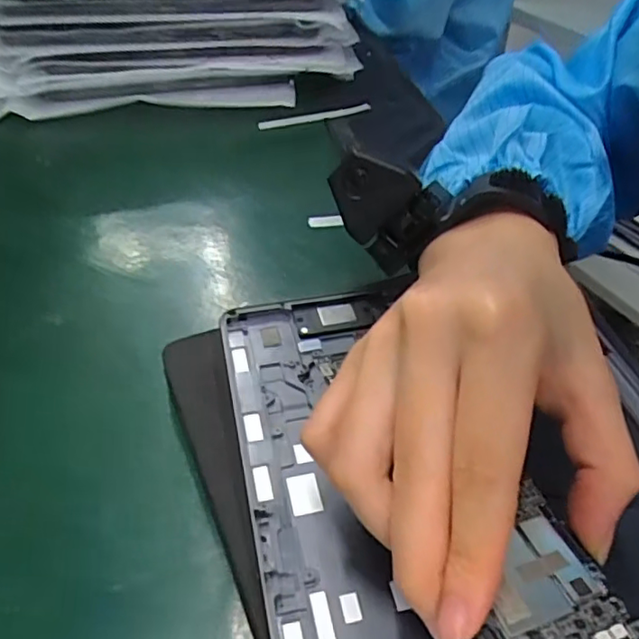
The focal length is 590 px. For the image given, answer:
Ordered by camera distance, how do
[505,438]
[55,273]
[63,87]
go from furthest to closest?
[63,87] > [55,273] > [505,438]

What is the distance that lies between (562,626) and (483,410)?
0.06 metres

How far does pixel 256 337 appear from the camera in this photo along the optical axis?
0.26 m

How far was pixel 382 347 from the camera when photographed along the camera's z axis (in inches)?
6.96

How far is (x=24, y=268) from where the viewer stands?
1.054ft

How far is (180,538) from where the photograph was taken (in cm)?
21.9

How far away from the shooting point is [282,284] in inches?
12.92

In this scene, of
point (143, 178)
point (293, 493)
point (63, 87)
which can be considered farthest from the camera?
point (143, 178)

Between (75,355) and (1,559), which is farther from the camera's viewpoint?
(75,355)

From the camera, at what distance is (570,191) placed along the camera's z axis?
0.27m

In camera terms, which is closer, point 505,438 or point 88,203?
point 505,438

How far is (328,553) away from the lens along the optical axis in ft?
0.64

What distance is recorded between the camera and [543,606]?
0.15 m

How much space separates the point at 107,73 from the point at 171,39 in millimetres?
56

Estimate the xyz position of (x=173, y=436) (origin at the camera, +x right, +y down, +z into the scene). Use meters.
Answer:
(-0.063, 0.050, 0.253)

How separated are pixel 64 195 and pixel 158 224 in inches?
8.76

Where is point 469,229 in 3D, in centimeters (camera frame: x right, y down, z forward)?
(5.8, -3.5, 22.6)

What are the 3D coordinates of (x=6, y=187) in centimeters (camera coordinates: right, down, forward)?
(-28.1, -11.9, 52.6)

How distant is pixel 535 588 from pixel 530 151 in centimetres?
18.8

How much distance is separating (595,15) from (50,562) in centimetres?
116.3

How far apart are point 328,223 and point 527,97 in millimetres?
133

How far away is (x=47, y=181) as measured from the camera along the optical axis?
20.04 inches

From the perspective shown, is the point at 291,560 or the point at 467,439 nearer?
the point at 467,439
